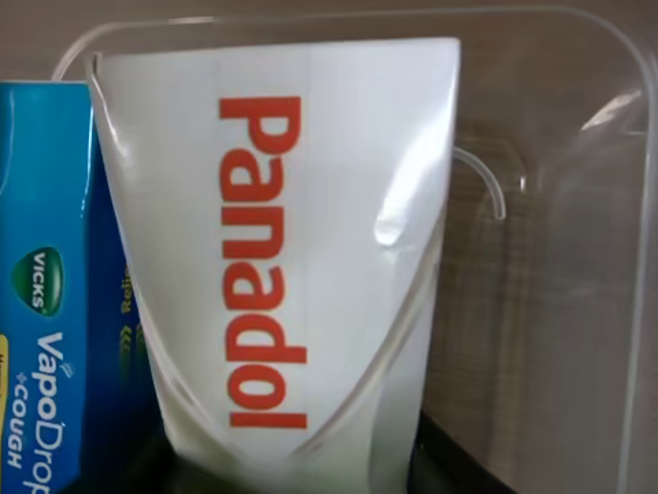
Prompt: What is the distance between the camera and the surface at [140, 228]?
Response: Estimated at 0.060 m.

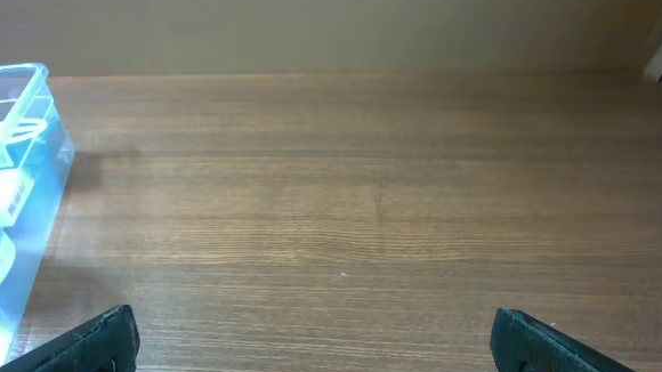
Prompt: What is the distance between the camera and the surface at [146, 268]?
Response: Estimated at 0.294 m.

